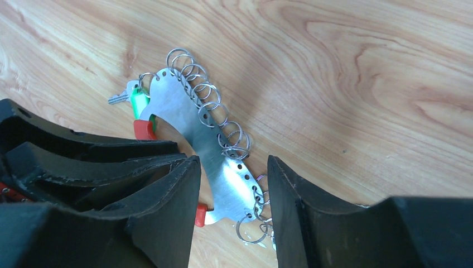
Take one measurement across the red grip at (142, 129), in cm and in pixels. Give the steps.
Physical size: about 1.9 cm
Opposite edges: (134, 129), (153, 129)
Size in the image = 153 - 134 = 19 px
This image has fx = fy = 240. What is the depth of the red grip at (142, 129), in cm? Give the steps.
Distance from the camera = focal length * physical size / size in the image = 240 * 1.9 / 19 = 24.0 cm
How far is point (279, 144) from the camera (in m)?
0.178
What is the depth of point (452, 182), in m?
0.135
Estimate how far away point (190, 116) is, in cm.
20.6
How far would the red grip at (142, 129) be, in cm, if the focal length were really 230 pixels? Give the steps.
Distance from the camera = focal length * physical size / size in the image = 230 * 1.9 / 19 = 23.0 cm
